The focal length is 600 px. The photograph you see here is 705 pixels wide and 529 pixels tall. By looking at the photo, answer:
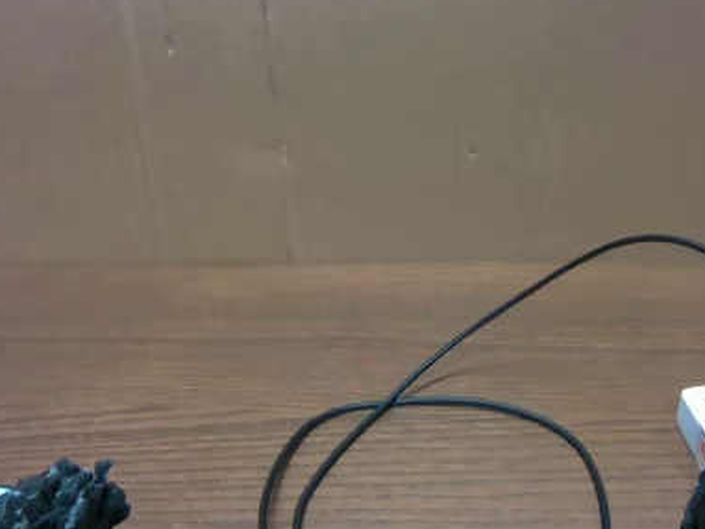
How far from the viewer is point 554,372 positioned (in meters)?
0.43

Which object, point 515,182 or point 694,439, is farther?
point 515,182

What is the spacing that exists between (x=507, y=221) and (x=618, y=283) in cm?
12.4

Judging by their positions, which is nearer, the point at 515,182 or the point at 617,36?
the point at 617,36

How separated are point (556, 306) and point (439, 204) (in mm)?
160

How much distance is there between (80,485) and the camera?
0.296 feet

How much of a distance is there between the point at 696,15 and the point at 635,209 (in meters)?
0.18

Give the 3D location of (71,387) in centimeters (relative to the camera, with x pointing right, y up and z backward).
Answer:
(-21.4, -9.5, -47.4)

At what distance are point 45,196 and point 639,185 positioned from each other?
2.057ft

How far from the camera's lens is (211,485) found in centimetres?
36.1

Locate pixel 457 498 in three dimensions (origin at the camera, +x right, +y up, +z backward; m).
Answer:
(0.060, -0.132, -0.331)

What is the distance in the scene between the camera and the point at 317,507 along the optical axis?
0.34 m

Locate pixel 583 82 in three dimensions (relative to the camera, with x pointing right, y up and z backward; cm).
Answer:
(21.4, 16.8, -54.0)

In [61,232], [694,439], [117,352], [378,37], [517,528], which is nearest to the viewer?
[517,528]

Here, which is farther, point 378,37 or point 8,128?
point 8,128

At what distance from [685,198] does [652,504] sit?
355mm

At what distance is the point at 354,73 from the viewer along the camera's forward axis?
57.7cm

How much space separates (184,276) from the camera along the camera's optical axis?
0.65 m

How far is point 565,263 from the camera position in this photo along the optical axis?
605mm

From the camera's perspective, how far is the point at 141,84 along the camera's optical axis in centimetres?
61.8

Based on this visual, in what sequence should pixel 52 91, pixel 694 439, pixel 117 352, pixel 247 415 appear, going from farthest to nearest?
pixel 52 91
pixel 117 352
pixel 247 415
pixel 694 439

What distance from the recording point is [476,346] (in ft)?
1.56

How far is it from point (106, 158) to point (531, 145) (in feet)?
1.44
